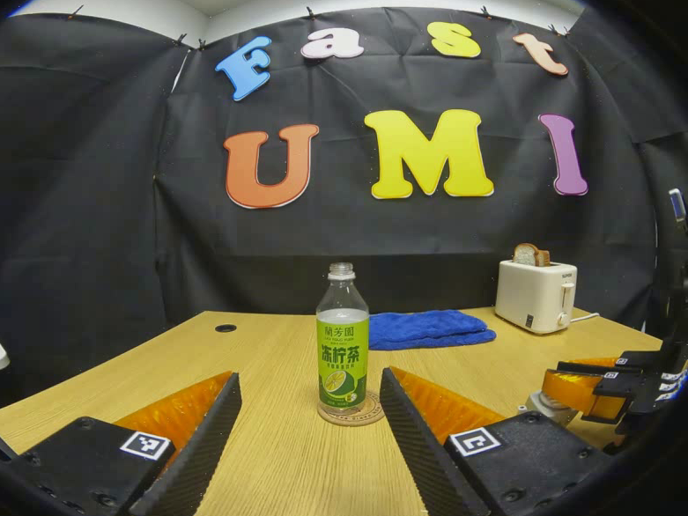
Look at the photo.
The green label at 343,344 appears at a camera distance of 26.8 centimeters.
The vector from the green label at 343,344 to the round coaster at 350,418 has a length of 10.5 centimeters.
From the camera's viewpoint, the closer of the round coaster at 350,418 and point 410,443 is point 410,443.
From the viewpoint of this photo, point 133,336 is 61.2 centimeters away.
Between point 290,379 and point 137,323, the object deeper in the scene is point 137,323.
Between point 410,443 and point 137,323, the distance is 83.3 centimeters.
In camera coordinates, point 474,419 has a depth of 8.8 centimeters.
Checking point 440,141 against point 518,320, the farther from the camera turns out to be point 440,141.
